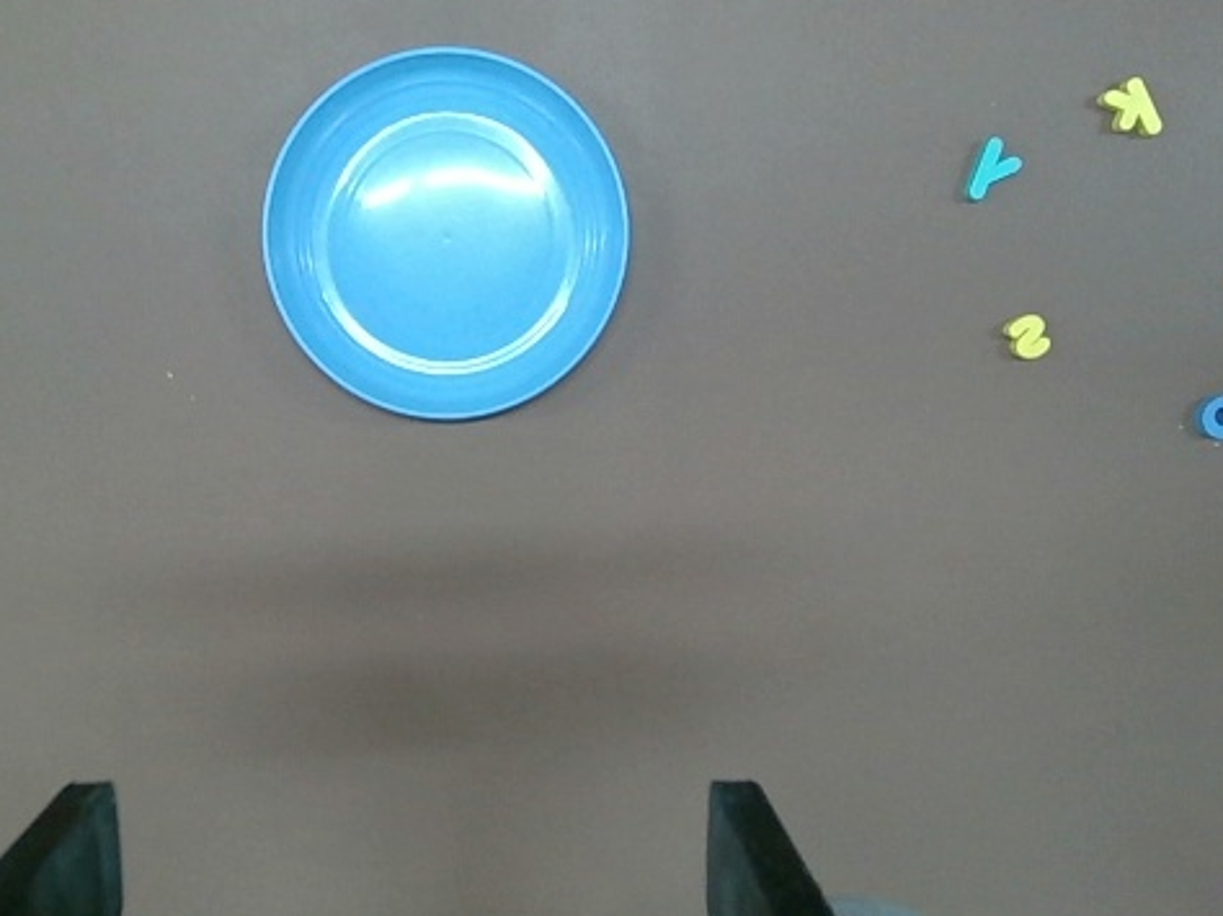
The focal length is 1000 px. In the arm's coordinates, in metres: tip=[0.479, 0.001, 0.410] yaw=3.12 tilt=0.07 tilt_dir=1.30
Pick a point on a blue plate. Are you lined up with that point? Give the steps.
Blue plate: pixel (447, 202)
Going straight down, the gripper lands at: (475, 420)
Offset right in the picture ≈ -0.013 m
Offset up in the picture ≈ 0.123 m
Picture right, in the arm's axes = (cos(yaw), sin(yaw)) = (cos(3.12), sin(3.12)) = (-1.000, 0.022)
Picture up, in the arm's axes = (-sin(yaw), cos(yaw)) = (-0.022, -1.000)
Move = offset right · picture right + offset up · picture up = -0.013 · (-1.000, 0.022) + 0.123 · (-0.022, -1.000) = (0.010, -0.123) m
New position = tip + move = (0.479, 0.001) + (0.010, -0.123) = (0.489, -0.122) m
Distance to move = √(0.010² + (-0.123)²) = 0.123 m
Lined up (within 0.02 m)? 0.123 ≥ 0.02, so no
